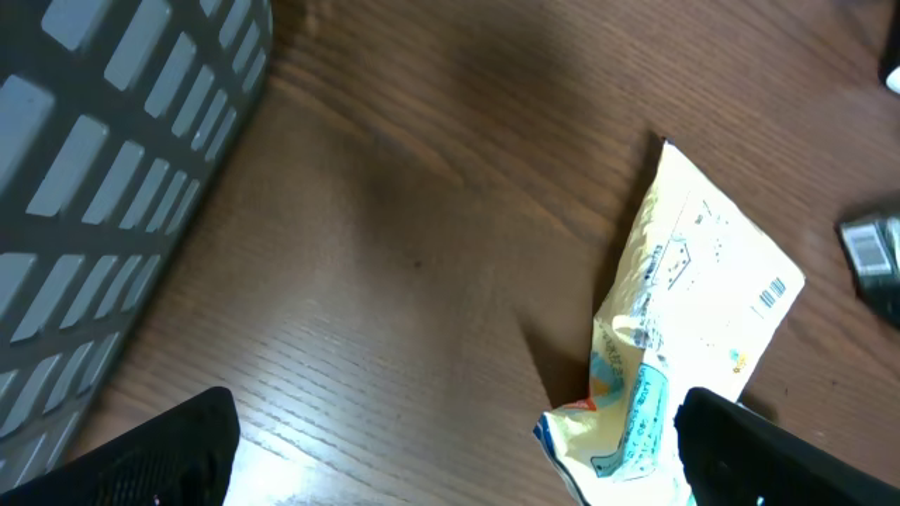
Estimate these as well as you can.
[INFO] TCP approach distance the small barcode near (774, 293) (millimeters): 157
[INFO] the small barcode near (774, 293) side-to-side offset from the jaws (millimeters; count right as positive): 187
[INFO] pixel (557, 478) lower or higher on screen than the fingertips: lower
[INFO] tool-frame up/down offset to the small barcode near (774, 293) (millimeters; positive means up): -65
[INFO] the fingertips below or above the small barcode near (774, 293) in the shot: below
